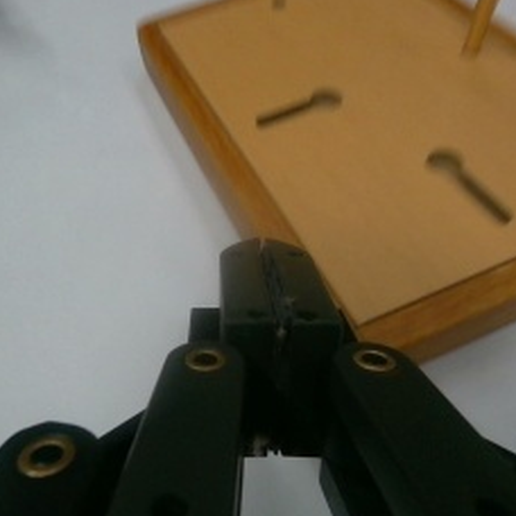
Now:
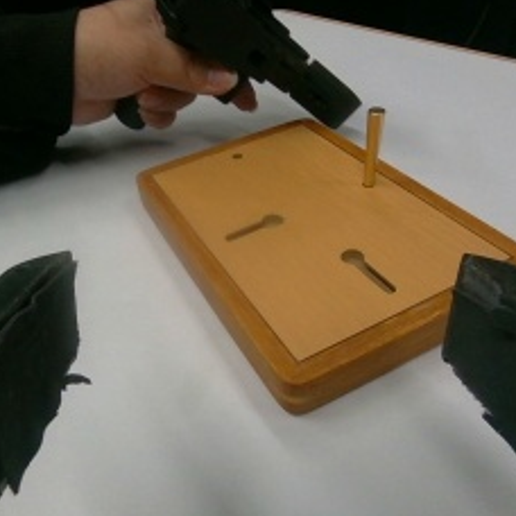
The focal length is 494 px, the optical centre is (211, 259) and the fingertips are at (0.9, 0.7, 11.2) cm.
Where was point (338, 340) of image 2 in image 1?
[420, 295]
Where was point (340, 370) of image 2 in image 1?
[423, 340]
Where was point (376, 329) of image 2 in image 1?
[480, 281]
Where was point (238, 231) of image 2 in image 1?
[275, 114]
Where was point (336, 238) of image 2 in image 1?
[419, 132]
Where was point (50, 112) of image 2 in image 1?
out of view
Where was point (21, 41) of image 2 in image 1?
out of view
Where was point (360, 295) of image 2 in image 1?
[456, 223]
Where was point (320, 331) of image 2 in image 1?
[392, 277]
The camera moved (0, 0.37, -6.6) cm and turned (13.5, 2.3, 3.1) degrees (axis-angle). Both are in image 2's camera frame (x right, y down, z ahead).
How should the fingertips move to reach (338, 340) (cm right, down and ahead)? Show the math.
In image 1: (420, 295)
Lens distortion: small
Corrected for the turn = (420, 295) rotated by (-13.5, -2.3, -3.1) degrees = (410, 403)
Disparity in x = 410 - 338 = 72 px
Pixels from centre = 410 - 211 = 199 px
Depth = (focal length * move right - pixels from centre * move ahead) / disparity = (494 * 0 - 199 * (-6.6)) / 72 = (0 - (-1313.4)) / 72 = 1313.4 / 72 = 18.2 cm
Right of the camera = (x - centre x) * depth / focal length = (338 - 211) * 18.2 / 494 = 4.7 cm
Down from the camera = (y - centre y) * depth / focal length = (340 - 259) * 18.2 / 494 = 3.0 cm
From the fingertips = (right, down, depth) - fingertips = (4.7, 3.0, 18.2) - (0.9, 0.7, 11.2) = (3.8, 2.3, 7.0) cm
If I closed now, would that point be between the fingertips? no
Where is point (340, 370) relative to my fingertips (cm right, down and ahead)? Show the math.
In image 1: (423, 340)
Lens distortion: small
Corrected for the turn = (423, 340) rotated by (-13.5, -2.3, -3.1) degrees = (421, 452)
Disparity in y = 452 - 370 = 82 px
Pixels from centre = 452 - 259 = 193 px
Depth = (focal length * move down - pixels from centre * move ahead) / disparity = (494 * 0.37 - 193 * (-6.6)) / 82 = (182.78 - (-1273.8)) / 82 = 1456.58 / 82 = 17.8 cm
Right of the camera = (x - centre x) * depth / focal length = (340 - 211) * 17.8 / 494 = 4.6 cm
Down from the camera = (y - centre y) * depth / focal length = (370 - 259) * 17.8 / 494 = 4.0 cm
From the fingertips = (right, down, depth) - fingertips = (4.6, 4.0, 17.8) - (0.9, 0.7, 11.2) = (3.7, 3.3, 6.6) cm
If I closed now, would that point be between the fingertips? no
